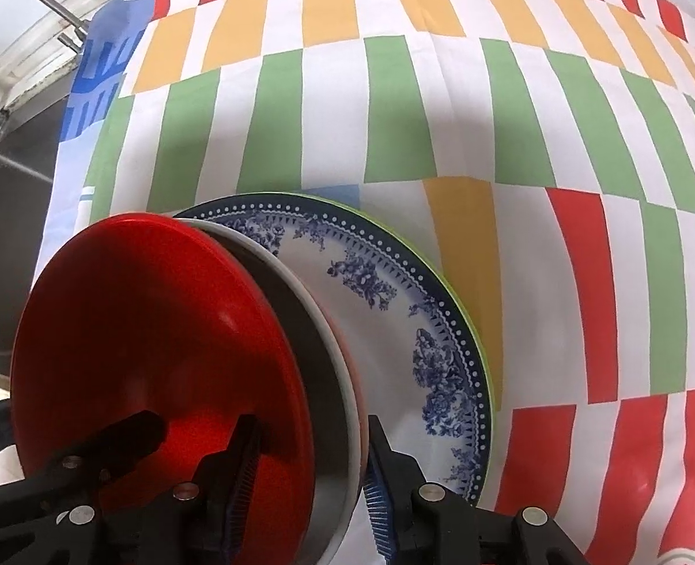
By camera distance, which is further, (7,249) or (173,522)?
(7,249)

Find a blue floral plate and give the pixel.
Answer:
[389,290]

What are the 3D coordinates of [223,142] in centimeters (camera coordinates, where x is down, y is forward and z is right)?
(-8.7, 19.5, -7.2)

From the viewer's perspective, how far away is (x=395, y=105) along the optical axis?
0.182m

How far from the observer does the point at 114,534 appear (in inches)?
2.05

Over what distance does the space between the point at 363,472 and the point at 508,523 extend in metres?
0.043

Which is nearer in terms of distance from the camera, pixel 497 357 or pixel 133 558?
pixel 133 558

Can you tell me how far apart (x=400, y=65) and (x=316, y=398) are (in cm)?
19.6

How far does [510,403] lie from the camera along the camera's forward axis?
14.7 cm

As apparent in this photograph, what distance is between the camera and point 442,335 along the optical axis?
13.6 centimetres

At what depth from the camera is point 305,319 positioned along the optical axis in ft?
0.293

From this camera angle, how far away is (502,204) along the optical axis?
16.5 centimetres

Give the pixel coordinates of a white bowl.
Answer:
[329, 332]

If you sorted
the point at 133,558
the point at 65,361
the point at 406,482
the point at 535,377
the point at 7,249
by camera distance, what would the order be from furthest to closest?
the point at 7,249
the point at 535,377
the point at 65,361
the point at 406,482
the point at 133,558

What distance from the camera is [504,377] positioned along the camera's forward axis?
0.150 metres

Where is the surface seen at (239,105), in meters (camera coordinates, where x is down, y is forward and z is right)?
(-0.115, 0.199, -0.065)

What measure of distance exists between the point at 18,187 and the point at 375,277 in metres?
0.615

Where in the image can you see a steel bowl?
(302, 348)

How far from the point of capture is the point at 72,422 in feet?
0.350
